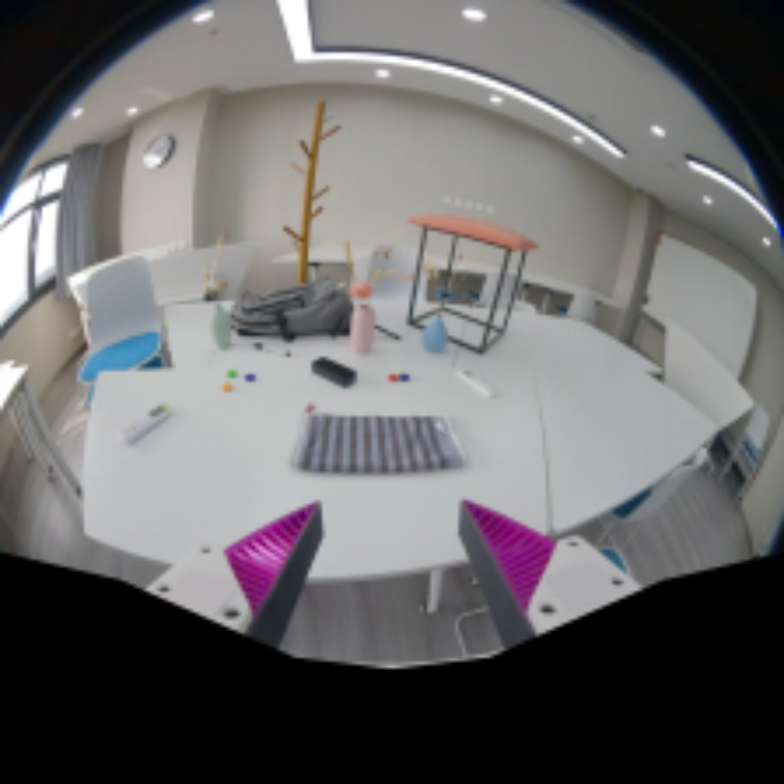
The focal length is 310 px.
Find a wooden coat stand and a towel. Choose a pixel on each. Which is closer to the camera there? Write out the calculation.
Wooden coat stand: at (313, 183), depth ~ 121.8 cm
Towel: at (372, 442), depth ~ 65.4 cm
Compare the depths: 65.4 < 121.8
Closer to the camera: towel
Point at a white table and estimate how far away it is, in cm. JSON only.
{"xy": [596, 421], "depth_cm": 84.3}
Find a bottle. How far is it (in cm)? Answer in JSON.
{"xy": [362, 323], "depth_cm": 93.8}
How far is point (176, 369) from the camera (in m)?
0.786
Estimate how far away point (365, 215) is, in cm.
265.3
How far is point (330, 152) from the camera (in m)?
2.192
